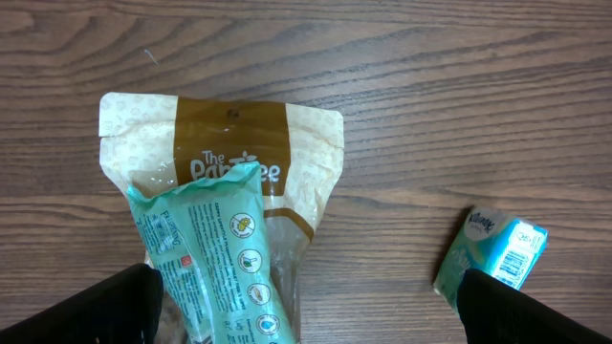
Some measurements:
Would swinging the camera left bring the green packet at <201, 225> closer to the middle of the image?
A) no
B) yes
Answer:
B) yes
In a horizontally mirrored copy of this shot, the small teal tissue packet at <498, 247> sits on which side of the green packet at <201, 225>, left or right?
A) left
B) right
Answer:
A) left
